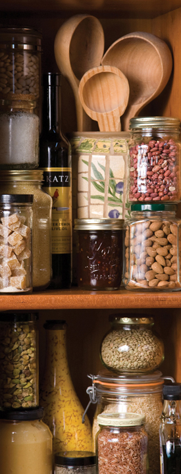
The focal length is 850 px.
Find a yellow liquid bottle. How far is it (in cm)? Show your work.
Position in the image: (62, 395)
Edges: (49, 320), (72, 449)
Span in pixels = sqrt((72 - 49)**2 + (449 - 320)**2) = 131 px
Real span ~ 18.9 cm
Depth = focal length * real span / span in pixels = 850 * 18.9 / 131 = 122.6 cm
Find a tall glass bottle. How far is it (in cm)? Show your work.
Position in the image: (57, 181)
Edges: (49, 72), (65, 286)
Span in pixels = sqrt((65 - 49)**2 + (286 - 72)**2) = 215 px
Real span ~ 30.5 cm
Depth = focal length * real span / span in pixels = 850 * 30.5 / 215 = 120.6 cm
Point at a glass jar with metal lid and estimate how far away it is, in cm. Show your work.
Position in the image: (99, 253)
Edges: (98, 218), (100, 289)
Span in pixels = sqrt((100 - 98)**2 + (289 - 218)**2) = 71 px
Real span ~ 9.6 cm
Depth = focal length * real span / span in pixels = 850 * 9.6 / 71 = 114.9 cm
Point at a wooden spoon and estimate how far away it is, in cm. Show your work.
Position in the image: (79, 55)
Edges: (77, 130), (80, 14)
Span in pixels = sqrt((80 - 77)**2 + (130 - 14)**2) = 116 px
Real span ~ 17.3 cm
Depth = focal length * real span / span in pixels = 850 * 17.3 / 116 = 126.8 cm
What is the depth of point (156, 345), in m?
1.199
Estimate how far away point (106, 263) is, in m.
1.159
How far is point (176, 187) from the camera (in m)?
1.166
